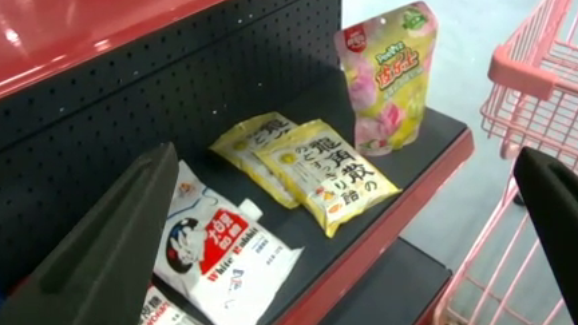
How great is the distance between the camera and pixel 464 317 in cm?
88.9

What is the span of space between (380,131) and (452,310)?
0.50 meters

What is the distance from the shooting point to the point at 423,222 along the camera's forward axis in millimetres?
1127

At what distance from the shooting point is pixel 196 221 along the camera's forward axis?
1.742 ft

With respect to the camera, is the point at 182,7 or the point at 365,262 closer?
the point at 182,7

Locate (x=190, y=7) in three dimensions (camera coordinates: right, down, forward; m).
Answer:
(-0.047, -0.073, 0.215)

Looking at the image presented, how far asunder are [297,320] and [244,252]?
0.10 metres

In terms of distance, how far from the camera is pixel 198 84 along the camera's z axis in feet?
2.07

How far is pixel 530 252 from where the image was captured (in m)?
1.01

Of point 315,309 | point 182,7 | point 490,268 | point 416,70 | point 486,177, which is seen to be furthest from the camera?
point 486,177

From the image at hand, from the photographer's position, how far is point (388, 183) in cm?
60.1

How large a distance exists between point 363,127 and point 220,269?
0.29m

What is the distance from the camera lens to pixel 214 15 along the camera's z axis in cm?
60.2

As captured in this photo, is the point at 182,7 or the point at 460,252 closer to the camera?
the point at 182,7

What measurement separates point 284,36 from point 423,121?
0.26 m

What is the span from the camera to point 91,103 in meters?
0.53

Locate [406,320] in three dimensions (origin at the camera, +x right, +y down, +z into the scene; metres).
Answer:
(0.232, 0.315, 0.846)

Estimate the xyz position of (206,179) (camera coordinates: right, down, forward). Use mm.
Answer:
(-119, 27, 643)

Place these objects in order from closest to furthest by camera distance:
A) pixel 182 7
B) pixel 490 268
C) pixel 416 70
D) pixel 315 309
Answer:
pixel 182 7 < pixel 315 309 < pixel 416 70 < pixel 490 268

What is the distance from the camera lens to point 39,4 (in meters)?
0.18

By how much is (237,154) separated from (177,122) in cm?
9.6

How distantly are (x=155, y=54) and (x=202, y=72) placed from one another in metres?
0.08

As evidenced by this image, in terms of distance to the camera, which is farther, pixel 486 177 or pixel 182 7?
pixel 486 177
